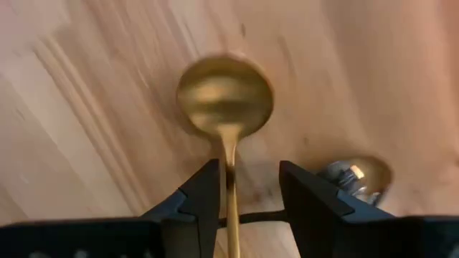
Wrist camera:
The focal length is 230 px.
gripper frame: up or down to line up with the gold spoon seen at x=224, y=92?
up

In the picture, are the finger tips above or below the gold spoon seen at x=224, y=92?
below

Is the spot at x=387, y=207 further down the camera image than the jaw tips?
yes

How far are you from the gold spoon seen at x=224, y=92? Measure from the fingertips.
approximately 38 millimeters

